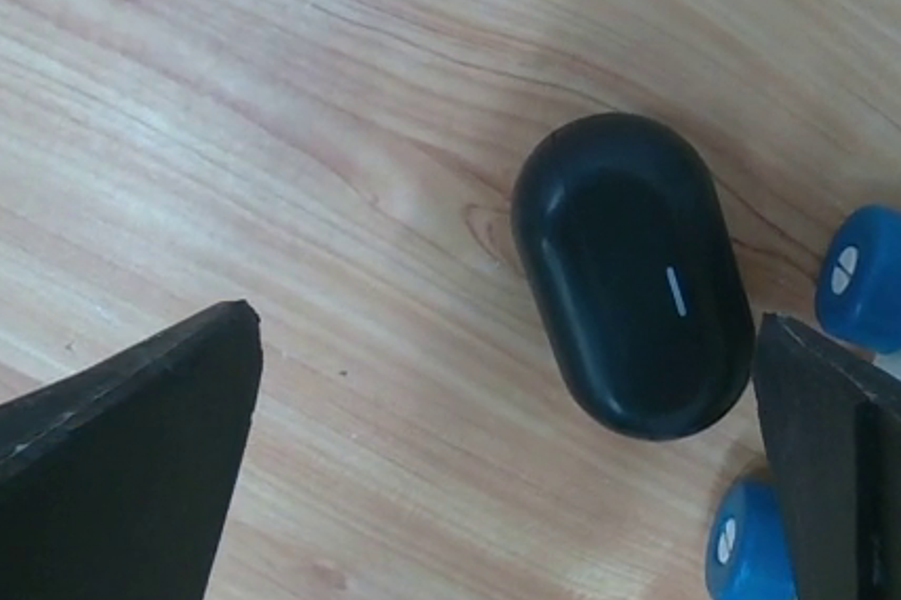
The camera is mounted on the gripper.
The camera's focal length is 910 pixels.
left or right of the jaws: the black charging case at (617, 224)
Answer:
Right.
Report the distance the black charging case lies ahead of the fingertips along the gripper's heading.
Answer:
2.3 centimeters.
